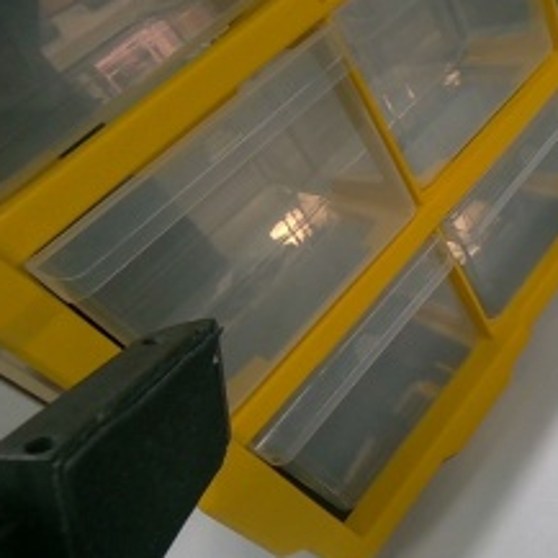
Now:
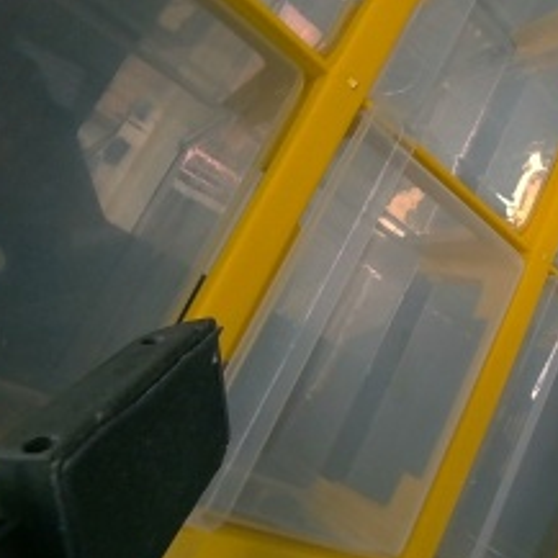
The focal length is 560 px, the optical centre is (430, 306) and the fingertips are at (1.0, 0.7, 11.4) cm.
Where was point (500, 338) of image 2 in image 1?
[375, 265]
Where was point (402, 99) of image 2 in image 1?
[363, 26]
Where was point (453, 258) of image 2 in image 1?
[358, 196]
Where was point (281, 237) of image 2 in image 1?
[199, 110]
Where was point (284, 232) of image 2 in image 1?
[204, 106]
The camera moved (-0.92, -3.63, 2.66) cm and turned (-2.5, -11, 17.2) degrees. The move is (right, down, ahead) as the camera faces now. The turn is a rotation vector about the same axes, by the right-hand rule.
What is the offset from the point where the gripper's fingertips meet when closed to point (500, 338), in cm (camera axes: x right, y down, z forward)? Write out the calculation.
Same point in image 1: (375, 265)
Lens distortion: small
Without the rotation = (375, 265) rotated by (2.5, 11, -17.2) degrees = (468, 243)
Parallax in y = 243 − 338 = -95 px
Pixels from centre = 243 − 306 = -63 px
Depth = (focal length × move down − pixels from centre × move ahead) / parallax = (560 × (-3.63) − (-63) × 2.66) / (-95) = (-2032.8 − (-167.58)) / (-95) = -1865.22 / (-95) = 19.6 cm
Right of the camera = (x − centre x) × depth / focal length = (500 − 430) × 19.6 / 560 = 2.5 cm
Down from the camera = (y − centre y) × depth / focal length = (338 − 306) × 19.6 / 560 = 1.1 cm
Offset = (right, down, depth) − fingertips = (2.5, 1.1, 19.6) − (1.0, 0.7, 11.4) = (1.5, 0.4, 8.2) cm
Between the fingers? no
